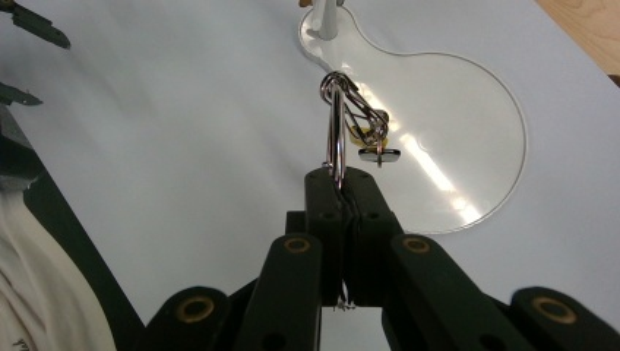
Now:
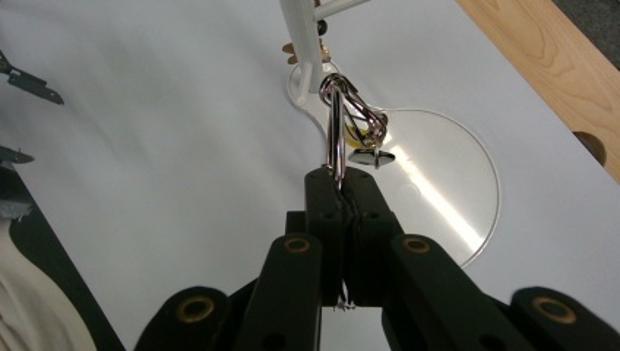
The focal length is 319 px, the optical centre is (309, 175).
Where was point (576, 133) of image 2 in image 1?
[611, 77]
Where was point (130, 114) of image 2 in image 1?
[138, 70]
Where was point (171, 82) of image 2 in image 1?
[179, 36]
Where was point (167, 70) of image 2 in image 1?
[175, 24]
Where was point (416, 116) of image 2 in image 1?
[435, 59]
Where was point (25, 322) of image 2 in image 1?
[36, 286]
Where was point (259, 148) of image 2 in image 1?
[270, 100]
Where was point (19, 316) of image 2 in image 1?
[30, 280]
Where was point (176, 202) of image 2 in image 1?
[185, 158]
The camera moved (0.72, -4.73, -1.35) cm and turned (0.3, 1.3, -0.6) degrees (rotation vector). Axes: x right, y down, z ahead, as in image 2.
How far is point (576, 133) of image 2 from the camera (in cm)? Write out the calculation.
Same point in image 1: (611, 77)
Lens distortion: small
Without the rotation = (611, 77) rotated by (-0.3, -1.3, 0.6) degrees = (598, 84)
Parallax in y = 84 - 133 = -49 px
Pixels from centre = 84 - 175 = -91 px
Depth = (focal length * move down - pixels from centre * move ahead) / parallax = (319 * (-4.73) - (-91) * (-1.35)) / (-49) = (-1508.87 - 122.85) / (-49) = -1631.72 / (-49) = 33.3 cm
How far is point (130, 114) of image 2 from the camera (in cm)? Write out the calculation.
Same point in image 1: (138, 70)
Lens distortion: small
Without the rotation = (138, 70) rotated by (-0.3, -1.3, 0.6) degrees = (130, 69)
Parallax in y = 69 - 114 = -45 px
Pixels from centre = 69 - 175 = -106 px
Depth = (focal length * move down - pixels from centre * move ahead) / parallax = (319 * (-4.73) - (-106) * (-1.35)) / (-45) = (-1508.87 - 143.1) / (-45) = -1651.97 / (-45) = 36.7 cm
